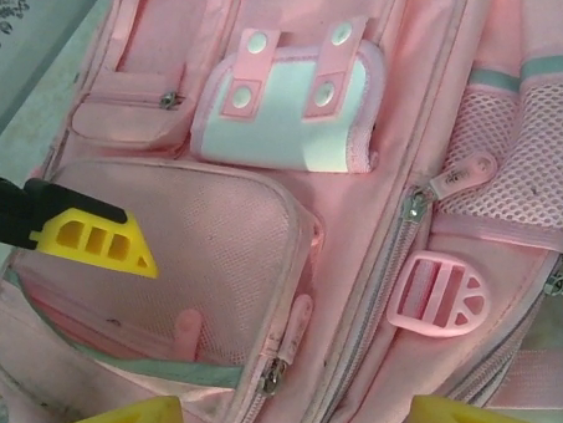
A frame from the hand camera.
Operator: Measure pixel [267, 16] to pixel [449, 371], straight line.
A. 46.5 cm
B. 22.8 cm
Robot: B
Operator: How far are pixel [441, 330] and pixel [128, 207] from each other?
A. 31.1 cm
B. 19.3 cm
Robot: B
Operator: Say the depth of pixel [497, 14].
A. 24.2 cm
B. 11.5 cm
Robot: A
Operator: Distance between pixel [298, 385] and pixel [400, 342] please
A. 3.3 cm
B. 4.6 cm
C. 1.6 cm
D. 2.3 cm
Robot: B
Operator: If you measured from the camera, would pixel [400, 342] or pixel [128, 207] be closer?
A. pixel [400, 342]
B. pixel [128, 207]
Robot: A
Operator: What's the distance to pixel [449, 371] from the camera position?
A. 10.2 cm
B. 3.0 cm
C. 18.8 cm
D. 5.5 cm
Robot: C
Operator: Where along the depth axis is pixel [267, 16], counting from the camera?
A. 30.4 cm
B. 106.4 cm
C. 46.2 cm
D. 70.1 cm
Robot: A
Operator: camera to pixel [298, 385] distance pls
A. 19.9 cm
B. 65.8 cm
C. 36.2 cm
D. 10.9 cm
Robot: A
